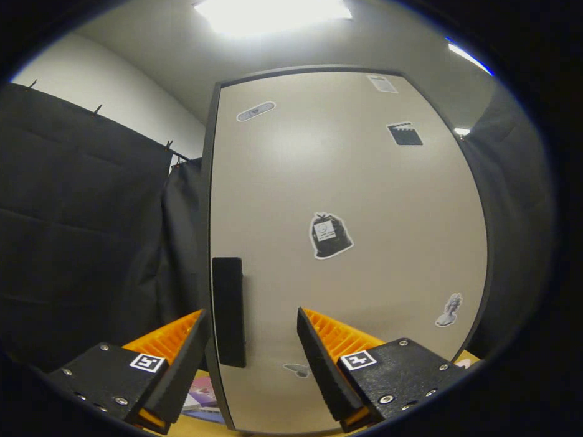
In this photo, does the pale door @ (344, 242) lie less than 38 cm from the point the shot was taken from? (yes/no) yes
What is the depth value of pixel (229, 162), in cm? 26 cm
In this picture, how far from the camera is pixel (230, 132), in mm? 271 mm
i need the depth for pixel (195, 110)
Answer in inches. 73 in
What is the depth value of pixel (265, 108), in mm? 270 mm
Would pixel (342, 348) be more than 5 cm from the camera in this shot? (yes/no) yes
